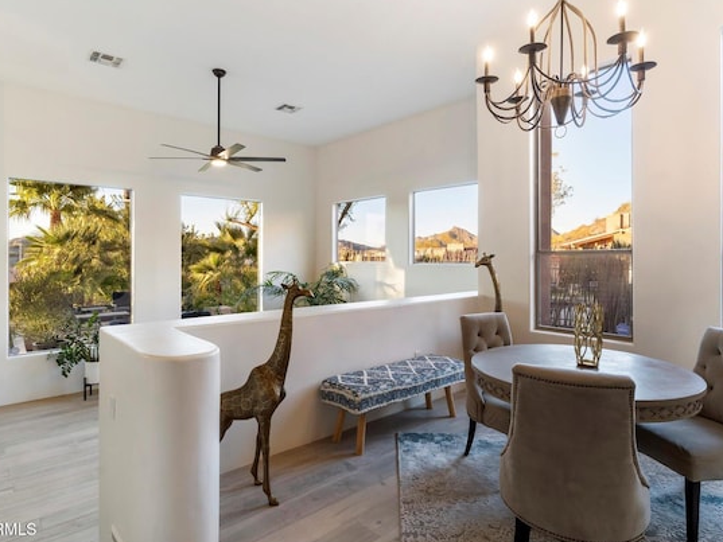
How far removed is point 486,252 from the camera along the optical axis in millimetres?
4206

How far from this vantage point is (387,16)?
3.47 meters

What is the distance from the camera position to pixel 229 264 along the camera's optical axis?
6425 mm

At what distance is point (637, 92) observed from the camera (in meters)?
2.14

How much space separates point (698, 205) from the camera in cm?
293

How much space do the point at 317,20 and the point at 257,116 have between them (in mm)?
2437

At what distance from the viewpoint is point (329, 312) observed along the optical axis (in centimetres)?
319

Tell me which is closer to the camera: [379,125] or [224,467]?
[224,467]

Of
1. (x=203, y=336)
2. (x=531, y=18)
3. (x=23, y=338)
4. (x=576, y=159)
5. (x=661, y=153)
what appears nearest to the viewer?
(x=531, y=18)

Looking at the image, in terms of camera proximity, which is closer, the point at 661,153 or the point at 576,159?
the point at 661,153

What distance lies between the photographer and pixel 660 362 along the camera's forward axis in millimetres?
2280

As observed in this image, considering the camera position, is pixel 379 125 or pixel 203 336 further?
pixel 379 125

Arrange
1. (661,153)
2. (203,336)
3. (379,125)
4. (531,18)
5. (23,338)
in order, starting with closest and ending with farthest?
1. (531,18)
2. (203,336)
3. (661,153)
4. (23,338)
5. (379,125)

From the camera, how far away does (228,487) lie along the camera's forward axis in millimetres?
2553

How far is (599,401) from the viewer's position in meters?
1.42

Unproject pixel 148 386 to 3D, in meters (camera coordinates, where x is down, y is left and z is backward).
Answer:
(0.42, 0.77, -1.52)

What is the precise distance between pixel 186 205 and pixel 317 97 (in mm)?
2383

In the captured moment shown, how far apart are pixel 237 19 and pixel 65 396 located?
4.40m

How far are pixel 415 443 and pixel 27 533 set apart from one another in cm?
234

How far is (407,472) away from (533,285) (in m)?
2.16

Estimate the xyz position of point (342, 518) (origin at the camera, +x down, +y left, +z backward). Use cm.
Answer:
(134, 10, -226)

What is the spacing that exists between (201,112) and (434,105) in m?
3.08

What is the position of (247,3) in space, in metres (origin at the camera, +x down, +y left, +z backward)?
(-2.10, 0.89, -3.25)
